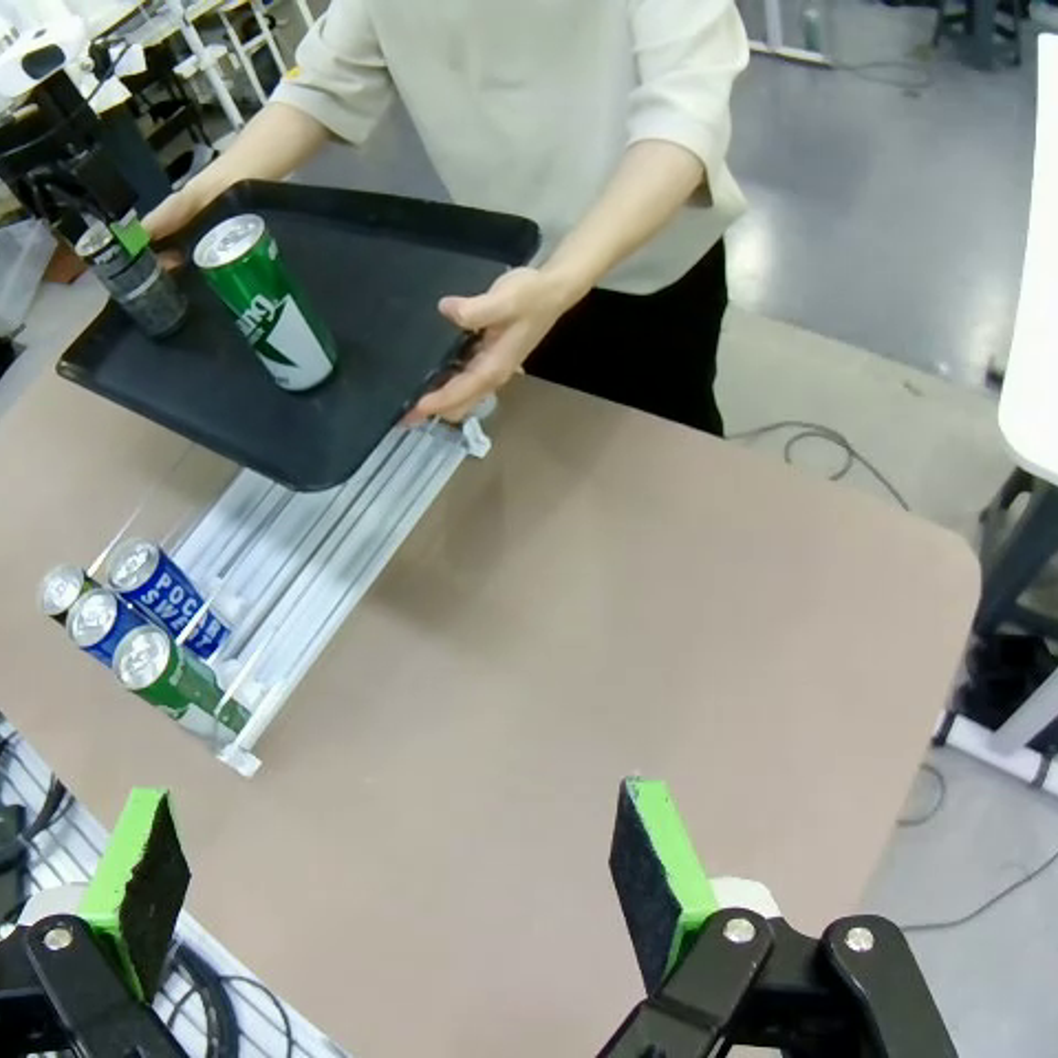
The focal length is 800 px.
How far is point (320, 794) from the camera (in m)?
0.625
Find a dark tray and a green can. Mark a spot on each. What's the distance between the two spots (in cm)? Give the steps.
Dark tray: pixel (373, 258), depth ~ 65.9 cm
Green can: pixel (241, 263), depth ~ 50.7 cm
Gap in the image plane ~ 9.9 cm
Depth gap = 65.9 - 50.7 = 15.2 cm
Distance = sqrt(gap in the image plane**2 + depth gap**2) = sqrt(9.9**2 + 15.2**2) = 18.1 cm
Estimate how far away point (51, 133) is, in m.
0.489
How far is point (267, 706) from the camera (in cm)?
66.9
